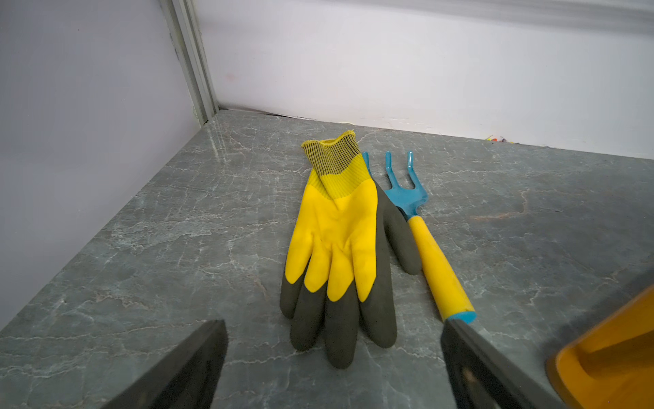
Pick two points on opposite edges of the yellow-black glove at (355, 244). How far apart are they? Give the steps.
Physical size ≈ 17.5 cm
Endpoints: (338, 367), (367, 169)
Size in the image = √((367 - 338)² + (367 - 169)²) = 200 px
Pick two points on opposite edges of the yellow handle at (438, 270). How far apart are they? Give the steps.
Physical size ≈ 2.3 cm
Endpoints: (425, 277), (450, 265)
Size in the image = √((450 - 425)² + (277 - 265)²) = 28 px
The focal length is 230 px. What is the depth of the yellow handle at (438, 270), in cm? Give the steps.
Distance from the camera = focal length × physical size / size in the image = 230 × 2.3 / 28 = 18.9 cm
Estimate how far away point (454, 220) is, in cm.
27.3
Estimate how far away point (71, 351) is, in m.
0.162
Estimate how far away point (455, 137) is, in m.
0.410
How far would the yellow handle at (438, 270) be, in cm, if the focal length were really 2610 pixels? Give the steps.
Distance from the camera = focal length × physical size / size in the image = 2610 × 2.3 / 28 = 214.4 cm
